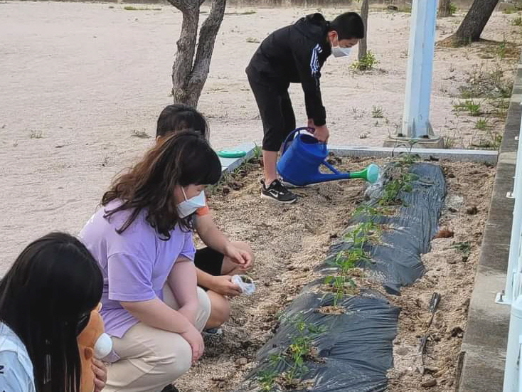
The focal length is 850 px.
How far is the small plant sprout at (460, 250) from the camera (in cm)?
445.3
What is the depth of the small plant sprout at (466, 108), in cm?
896.1
